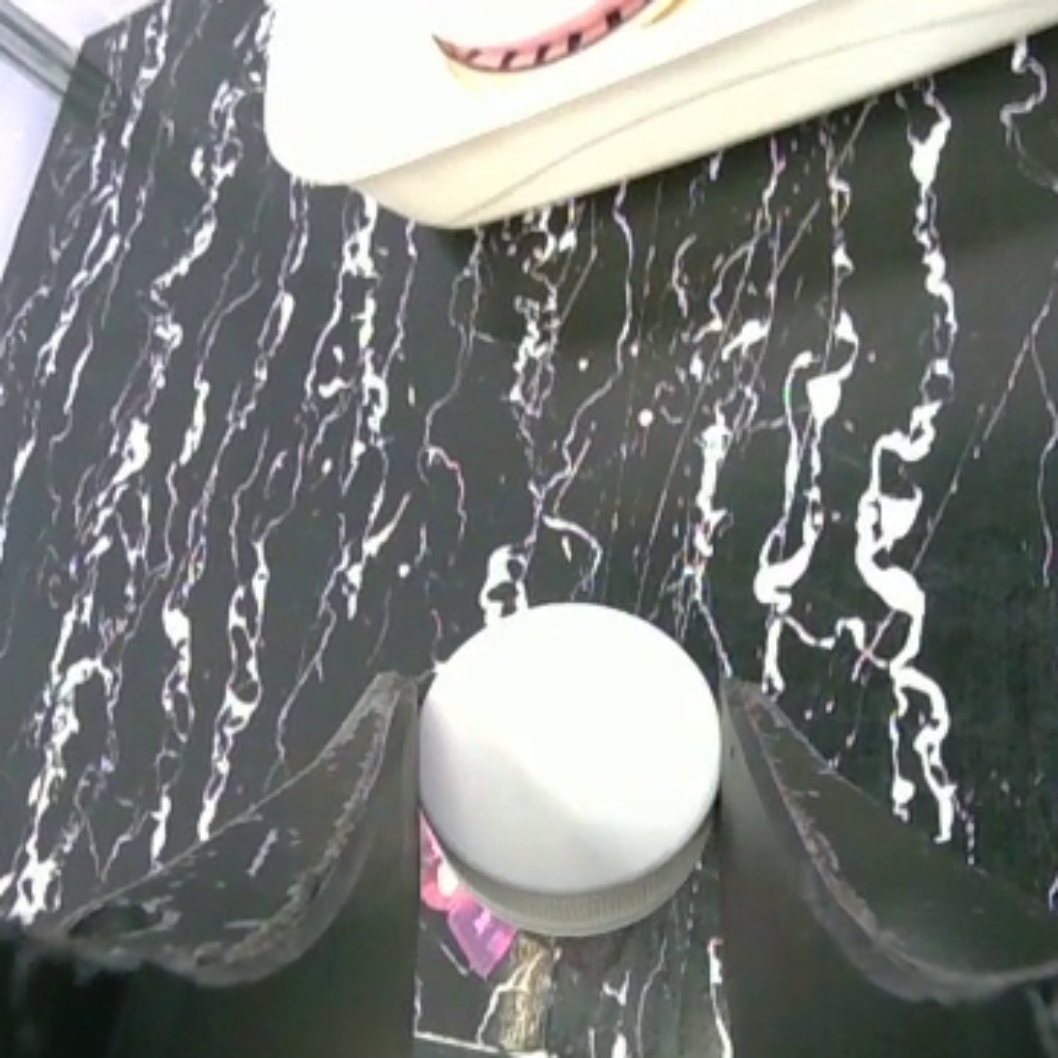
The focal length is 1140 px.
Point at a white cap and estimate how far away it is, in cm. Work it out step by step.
Pixel: (572, 720)
Endpoints: (571, 604), (571, 934)
Size in pixels = 934 - 604 = 330 px
Actual size ≈ 4.0 cm
Depth = focal length · actual size / size in pixels = 1140 · 4.0 / 330 = 13.8 cm
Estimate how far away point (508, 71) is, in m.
0.57
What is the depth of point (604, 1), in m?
0.54
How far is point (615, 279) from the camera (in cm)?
52.0
